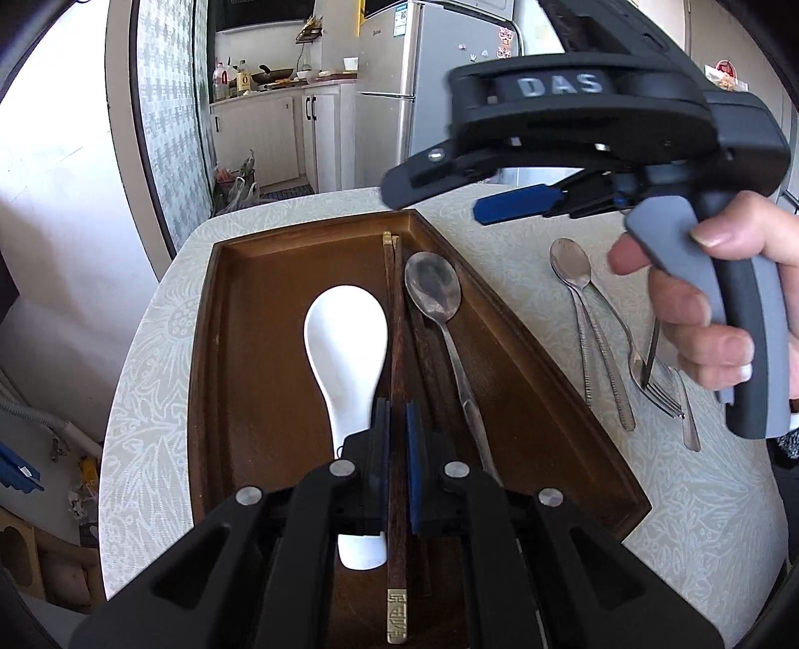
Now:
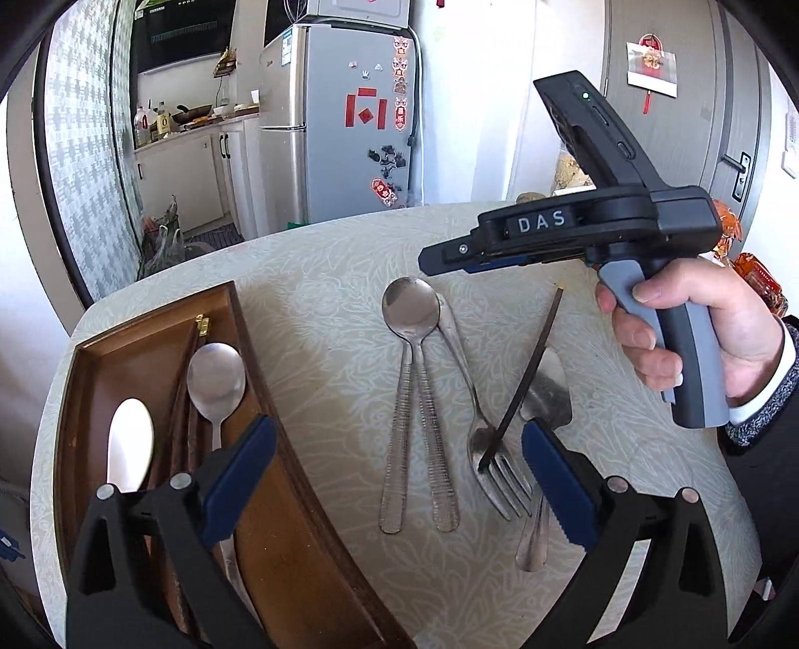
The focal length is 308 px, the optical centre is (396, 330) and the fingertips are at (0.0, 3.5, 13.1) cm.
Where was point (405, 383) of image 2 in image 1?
[580, 319]
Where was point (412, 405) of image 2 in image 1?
[589, 335]
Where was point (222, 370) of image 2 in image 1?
[445, 275]
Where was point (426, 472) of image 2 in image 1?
[609, 385]
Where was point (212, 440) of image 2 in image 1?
[442, 337]
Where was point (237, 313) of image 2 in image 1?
[433, 233]
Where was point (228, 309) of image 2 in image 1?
[411, 233]
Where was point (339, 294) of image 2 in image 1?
[504, 243]
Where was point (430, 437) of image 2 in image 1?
[607, 360]
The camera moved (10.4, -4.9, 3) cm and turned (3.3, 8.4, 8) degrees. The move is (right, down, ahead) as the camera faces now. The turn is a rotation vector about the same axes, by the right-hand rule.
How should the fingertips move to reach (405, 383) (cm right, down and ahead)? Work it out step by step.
Match in image 1: (580, 319)
Lens distortion: too large to triangulate
Estimated depth: about 19.9 cm
Right of the camera = (x - centre x) * depth / focal length = (405 - 396) * 19.9 / 308 = 0.6 cm
Down from the camera = (y - centre y) * depth / focal length = (383 - 330) * 19.9 / 308 = 3.4 cm
Offset = (right, down, depth) - fingertips = (0.6, 3.4, 19.9) - (0.0, 3.5, 13.1) = (0.6, -0.1, 6.8) cm
Between the fingers? no
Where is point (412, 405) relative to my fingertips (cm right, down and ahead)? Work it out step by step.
Match in image 1: (589, 335)
Lens distortion: too large to triangulate
Estimated depth: about 18.6 cm
Right of the camera: about 1.0 cm
Down from the camera: about 4.7 cm
Offset = (right, down, depth) - fingertips = (1.0, 4.7, 18.6) - (0.0, 3.5, 13.1) = (1.0, 1.2, 5.5) cm
Between the fingers? no
